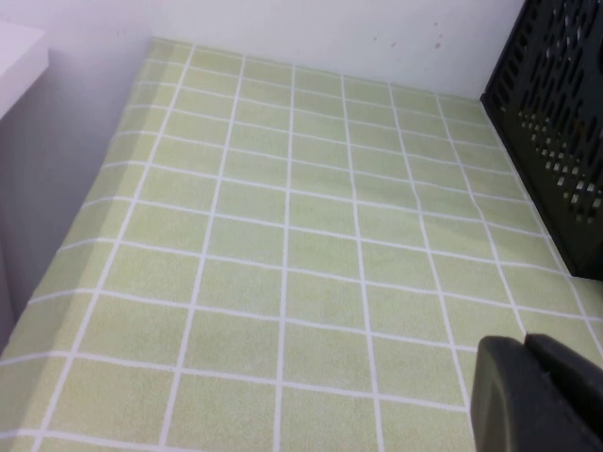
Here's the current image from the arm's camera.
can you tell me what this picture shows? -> a pale green surface marked with light lines, with a black perforated object on the right, a whitish object at the top left and a dark gripper part in the bottom corner.
Where along the depth axis is the point at (x=588, y=253), counting from the camera, in cm? -> 36.2cm, roughly.
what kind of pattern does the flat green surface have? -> a grid of pale lines
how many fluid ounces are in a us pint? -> 16 fluid ounces
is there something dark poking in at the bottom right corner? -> yes, there is
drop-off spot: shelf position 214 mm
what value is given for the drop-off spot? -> the drop-off spot is at 214 mm.
